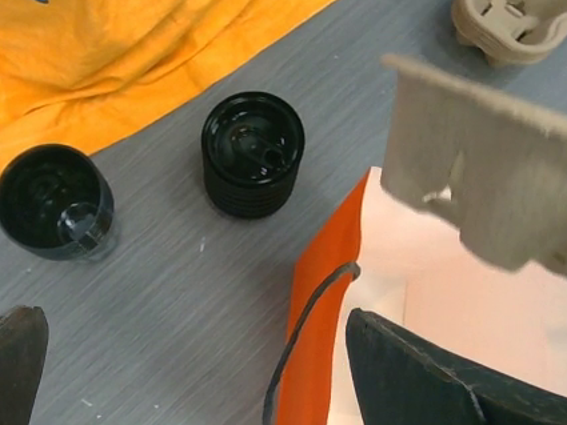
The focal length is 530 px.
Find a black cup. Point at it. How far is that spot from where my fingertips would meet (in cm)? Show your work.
Where the fingertips would meet: pixel (194, 318), depth ≈ 14.9 cm
Black cup: pixel (254, 139), depth ≈ 46.8 cm
Forward = object depth − fingertip depth = 46.8 − 14.9 = 31.9 cm
Right of the fingertips ≈ 4.6 cm
Down from the fingertips ≈ -12.1 cm
Total distance = √(forward² + right² + down²) = √(31.9² + 4.6² + (-12.1)²) = 34.4 cm
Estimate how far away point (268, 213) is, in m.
0.52
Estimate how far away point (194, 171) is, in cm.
54.6
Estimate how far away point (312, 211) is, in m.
0.53
